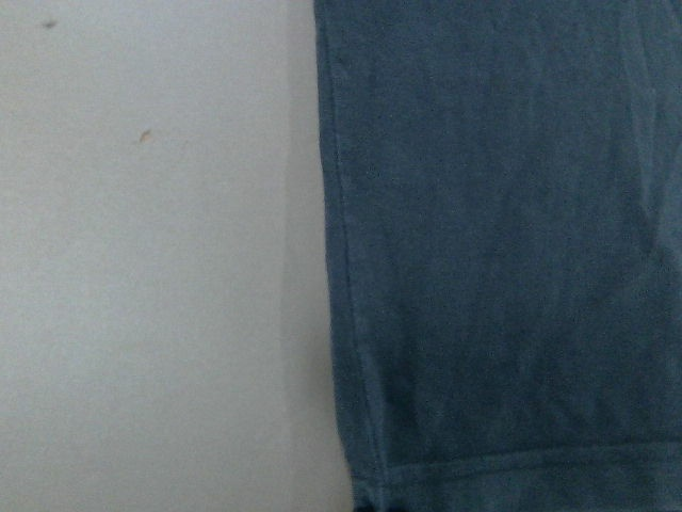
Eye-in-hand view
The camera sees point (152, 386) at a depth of 15.1 centimeters.
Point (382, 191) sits 18.5 centimeters from the camera.
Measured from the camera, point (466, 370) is 17.9 centimeters away.
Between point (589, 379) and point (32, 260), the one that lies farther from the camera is point (589, 379).
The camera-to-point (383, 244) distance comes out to 18.0 centimeters.
